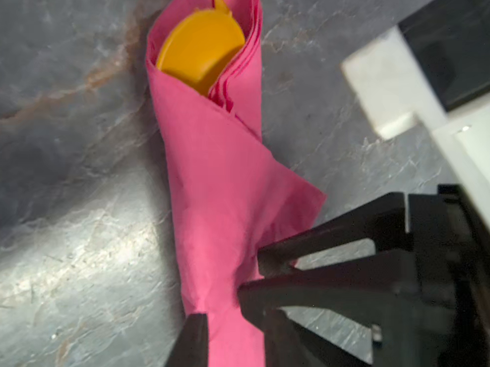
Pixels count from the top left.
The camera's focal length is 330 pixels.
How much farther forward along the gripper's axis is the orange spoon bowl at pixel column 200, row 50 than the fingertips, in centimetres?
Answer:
6.7
